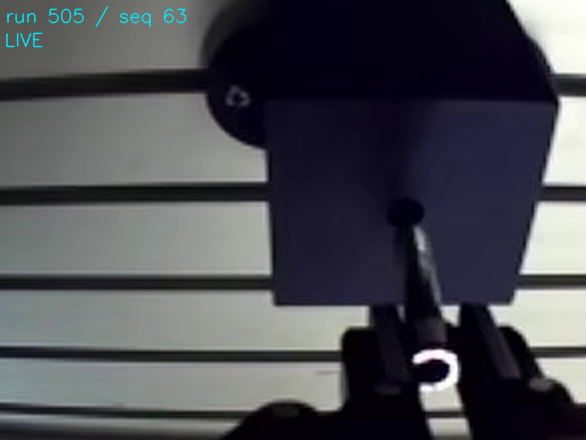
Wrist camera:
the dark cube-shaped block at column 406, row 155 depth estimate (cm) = 19.7
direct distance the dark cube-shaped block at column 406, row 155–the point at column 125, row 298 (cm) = 18.1
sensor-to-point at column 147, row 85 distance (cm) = 26.9
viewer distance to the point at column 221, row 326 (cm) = 34.7
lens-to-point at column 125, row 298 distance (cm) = 33.6
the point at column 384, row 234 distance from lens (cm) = 21.4
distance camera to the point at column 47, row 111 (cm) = 27.0
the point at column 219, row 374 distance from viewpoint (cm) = 37.1
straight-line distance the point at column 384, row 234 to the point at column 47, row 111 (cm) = 13.5
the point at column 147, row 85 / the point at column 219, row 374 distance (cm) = 16.1
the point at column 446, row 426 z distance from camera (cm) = 40.1
